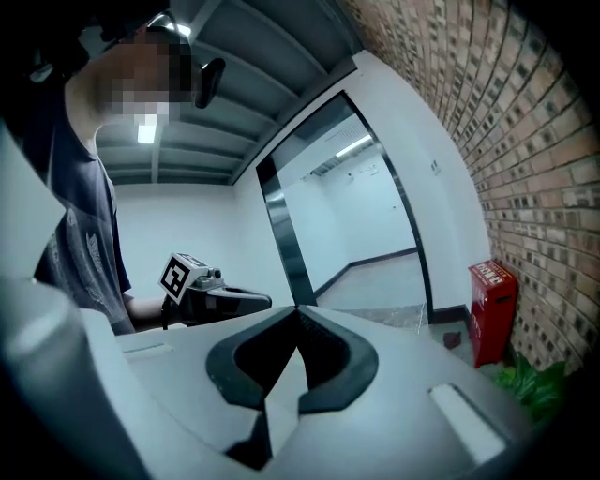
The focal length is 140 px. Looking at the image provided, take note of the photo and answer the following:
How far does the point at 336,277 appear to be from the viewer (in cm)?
362.0

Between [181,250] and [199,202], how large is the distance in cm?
89.8

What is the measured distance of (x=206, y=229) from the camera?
2148 mm

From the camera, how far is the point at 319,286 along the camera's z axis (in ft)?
10.048

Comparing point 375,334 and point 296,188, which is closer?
point 375,334

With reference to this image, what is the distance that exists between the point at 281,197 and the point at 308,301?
6.050 feet

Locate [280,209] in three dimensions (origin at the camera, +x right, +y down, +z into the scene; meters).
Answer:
(-0.287, -0.463, 2.374)

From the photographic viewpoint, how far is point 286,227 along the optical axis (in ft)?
7.689

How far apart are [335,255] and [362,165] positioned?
9.717 feet

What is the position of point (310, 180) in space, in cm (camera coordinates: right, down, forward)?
(41.8, -179.8, 434.0)

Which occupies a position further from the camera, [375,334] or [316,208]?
[316,208]

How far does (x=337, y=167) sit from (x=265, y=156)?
129.88 inches

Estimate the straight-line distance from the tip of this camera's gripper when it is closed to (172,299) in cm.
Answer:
21.1

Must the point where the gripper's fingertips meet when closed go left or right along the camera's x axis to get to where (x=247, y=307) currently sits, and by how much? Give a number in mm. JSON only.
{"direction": "left", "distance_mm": 70}

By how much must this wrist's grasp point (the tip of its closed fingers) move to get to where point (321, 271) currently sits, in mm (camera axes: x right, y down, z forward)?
(559, 766, 3160)

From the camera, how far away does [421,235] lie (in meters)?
0.976

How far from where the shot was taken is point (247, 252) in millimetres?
2573

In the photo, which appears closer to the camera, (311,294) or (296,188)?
(311,294)

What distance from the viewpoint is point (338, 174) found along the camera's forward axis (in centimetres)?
455.3

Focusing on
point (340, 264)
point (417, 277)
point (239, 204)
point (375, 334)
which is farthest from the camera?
point (340, 264)

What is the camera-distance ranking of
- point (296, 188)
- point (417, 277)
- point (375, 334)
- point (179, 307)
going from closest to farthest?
point (375, 334) → point (179, 307) → point (417, 277) → point (296, 188)

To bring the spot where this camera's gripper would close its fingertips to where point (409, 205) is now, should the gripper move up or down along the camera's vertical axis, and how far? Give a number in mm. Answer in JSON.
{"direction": "up", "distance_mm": 315}

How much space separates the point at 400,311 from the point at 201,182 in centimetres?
370.7

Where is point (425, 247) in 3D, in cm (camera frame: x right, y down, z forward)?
(107.8, 8.7, 96.2)

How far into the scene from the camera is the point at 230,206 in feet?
8.529

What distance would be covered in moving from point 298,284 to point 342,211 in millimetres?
3254

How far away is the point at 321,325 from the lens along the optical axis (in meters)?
0.076
